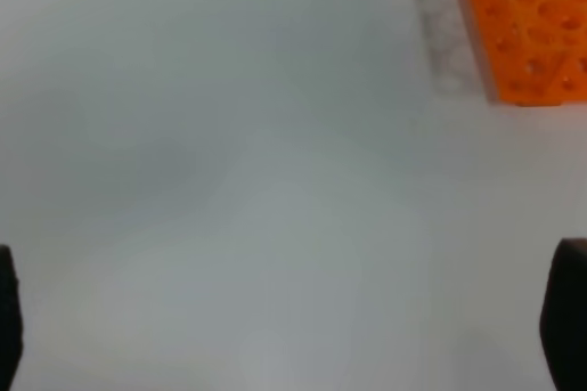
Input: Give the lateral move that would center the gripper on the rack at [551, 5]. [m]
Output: right: 0.195
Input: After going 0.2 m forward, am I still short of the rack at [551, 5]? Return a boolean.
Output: true
